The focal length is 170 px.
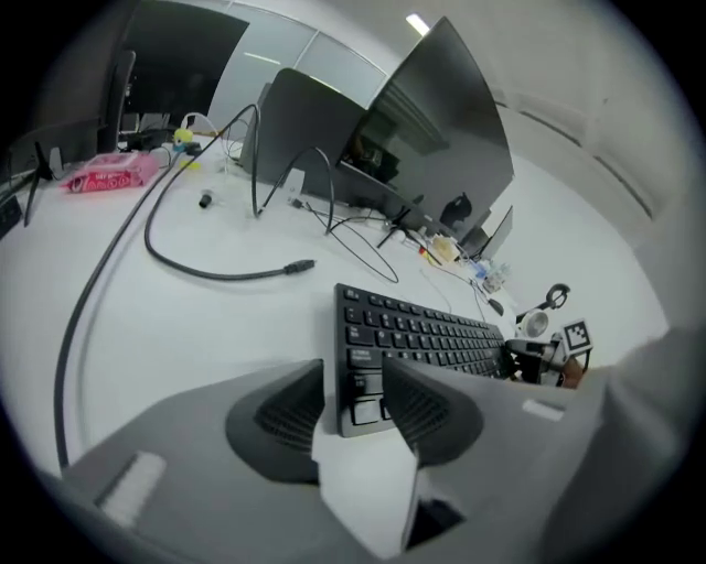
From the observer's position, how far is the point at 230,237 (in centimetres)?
19.6

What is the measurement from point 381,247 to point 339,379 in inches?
13.32

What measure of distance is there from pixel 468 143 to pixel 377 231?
1.083 ft

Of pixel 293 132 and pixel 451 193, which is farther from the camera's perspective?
pixel 451 193

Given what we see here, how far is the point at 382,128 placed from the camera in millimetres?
231

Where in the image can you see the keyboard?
(430, 332)

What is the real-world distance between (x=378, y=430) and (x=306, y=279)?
0.603ft

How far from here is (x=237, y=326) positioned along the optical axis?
13.4cm

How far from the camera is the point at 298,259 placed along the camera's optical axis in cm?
23.5

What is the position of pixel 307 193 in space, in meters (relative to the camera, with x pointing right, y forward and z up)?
(-0.121, 0.385, 0.221)

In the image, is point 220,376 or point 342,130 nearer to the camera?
point 220,376

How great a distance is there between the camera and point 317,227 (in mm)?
312

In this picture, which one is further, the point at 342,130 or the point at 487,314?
the point at 487,314

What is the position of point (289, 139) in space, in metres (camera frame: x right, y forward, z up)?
(-0.138, 0.276, 0.299)

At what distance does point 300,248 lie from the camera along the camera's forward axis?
0.251 meters

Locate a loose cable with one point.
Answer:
(199,272)

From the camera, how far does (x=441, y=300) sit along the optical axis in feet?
1.282

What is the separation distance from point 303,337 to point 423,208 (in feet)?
1.459

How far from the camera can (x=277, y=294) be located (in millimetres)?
180
